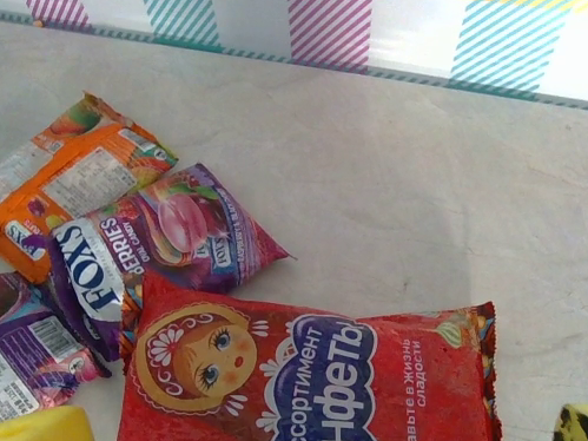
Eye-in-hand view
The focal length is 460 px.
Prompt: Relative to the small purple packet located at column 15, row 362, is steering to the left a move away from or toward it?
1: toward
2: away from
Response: 1: toward

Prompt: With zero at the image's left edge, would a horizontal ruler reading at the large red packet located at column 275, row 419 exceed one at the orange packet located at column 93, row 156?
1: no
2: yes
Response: 2: yes

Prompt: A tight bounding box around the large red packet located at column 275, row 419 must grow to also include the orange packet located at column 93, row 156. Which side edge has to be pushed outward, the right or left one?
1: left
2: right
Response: 1: left

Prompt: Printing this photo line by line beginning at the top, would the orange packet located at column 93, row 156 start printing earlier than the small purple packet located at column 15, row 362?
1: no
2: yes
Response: 2: yes

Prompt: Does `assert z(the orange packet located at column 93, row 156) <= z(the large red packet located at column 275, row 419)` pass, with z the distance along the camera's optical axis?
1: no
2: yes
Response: 1: no

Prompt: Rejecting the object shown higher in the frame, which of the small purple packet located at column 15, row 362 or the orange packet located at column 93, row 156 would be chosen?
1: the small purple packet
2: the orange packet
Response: 1: the small purple packet

